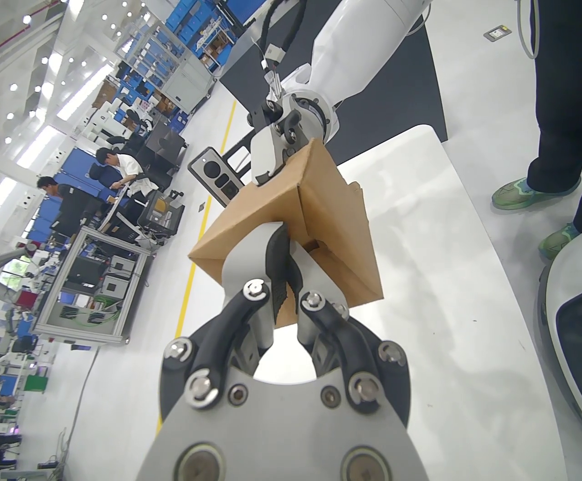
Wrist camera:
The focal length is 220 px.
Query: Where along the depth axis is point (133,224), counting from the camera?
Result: 2.79 metres
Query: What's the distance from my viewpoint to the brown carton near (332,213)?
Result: 0.12 metres
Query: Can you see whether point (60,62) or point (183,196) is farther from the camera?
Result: point (60,62)
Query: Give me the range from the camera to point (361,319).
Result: 0.39 metres
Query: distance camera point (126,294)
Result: 2.58 metres
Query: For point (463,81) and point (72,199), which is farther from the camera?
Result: point (72,199)
